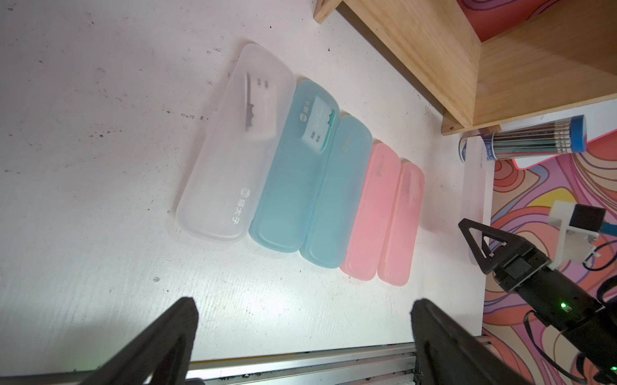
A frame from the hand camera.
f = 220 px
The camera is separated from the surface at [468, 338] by 7 centimeters.
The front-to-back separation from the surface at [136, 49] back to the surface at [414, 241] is 23 centimeters.
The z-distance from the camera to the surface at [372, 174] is 37 centimeters.
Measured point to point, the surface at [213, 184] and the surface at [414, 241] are 39 centimeters apart.
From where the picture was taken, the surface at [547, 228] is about 62 centimeters away.
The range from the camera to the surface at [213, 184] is 23 centimeters.
